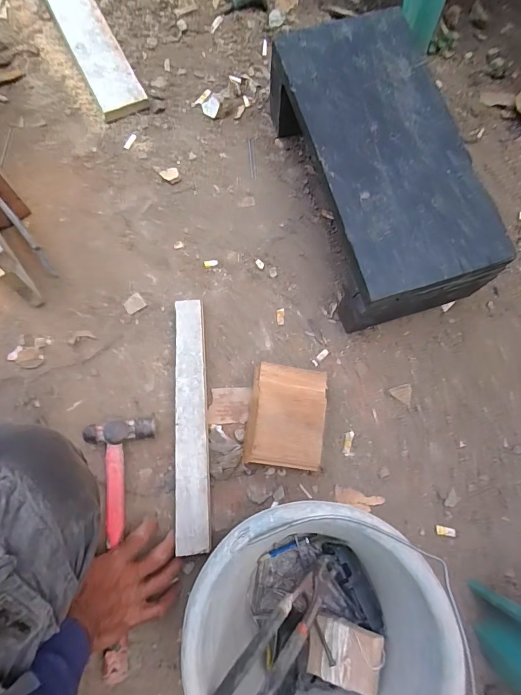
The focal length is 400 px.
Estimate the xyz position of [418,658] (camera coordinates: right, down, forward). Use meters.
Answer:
(0.160, 0.315, 0.409)

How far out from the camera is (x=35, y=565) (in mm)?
300

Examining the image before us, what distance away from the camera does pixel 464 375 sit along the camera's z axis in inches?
23.69

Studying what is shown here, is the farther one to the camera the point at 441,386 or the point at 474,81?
the point at 474,81

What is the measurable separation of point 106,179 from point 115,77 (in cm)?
16.5

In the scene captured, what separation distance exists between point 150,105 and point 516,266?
2.125 ft

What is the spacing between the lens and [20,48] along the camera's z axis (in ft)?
2.257

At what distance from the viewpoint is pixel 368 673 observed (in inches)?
16.69

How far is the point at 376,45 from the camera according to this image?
541 mm

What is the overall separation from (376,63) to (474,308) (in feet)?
1.210

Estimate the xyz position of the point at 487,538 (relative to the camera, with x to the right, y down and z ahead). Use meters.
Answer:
(0.308, 0.259, 0.550)

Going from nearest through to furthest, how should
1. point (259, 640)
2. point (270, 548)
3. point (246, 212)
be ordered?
point (259, 640) < point (270, 548) < point (246, 212)

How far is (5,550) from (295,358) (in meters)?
0.420

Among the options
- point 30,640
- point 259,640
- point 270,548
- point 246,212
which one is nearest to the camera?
point 30,640

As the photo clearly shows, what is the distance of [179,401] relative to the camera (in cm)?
56.4

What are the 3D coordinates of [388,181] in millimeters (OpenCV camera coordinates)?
(161, -209, 509)

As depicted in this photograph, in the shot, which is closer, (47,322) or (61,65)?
(47,322)

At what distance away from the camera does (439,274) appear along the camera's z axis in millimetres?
481

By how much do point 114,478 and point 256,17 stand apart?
0.789 metres

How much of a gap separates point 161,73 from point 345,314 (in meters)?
0.538

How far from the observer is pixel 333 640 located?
0.468 m

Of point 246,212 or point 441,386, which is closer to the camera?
point 441,386

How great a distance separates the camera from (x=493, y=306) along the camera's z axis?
623 mm
